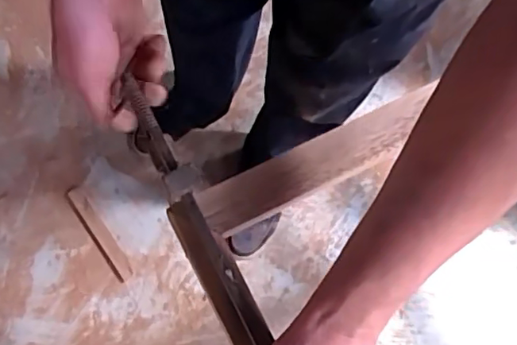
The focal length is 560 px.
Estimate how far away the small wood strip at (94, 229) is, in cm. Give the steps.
Edges: (71, 189), (128, 278)
Physical size: about 22.7 cm
Size in the image = sqrt((128 - 71)^2 + (278 - 189)^2) = 106 px
Depth = focal length * physical size / size in the image = 560 * 22.7 / 106 = 119.9 cm
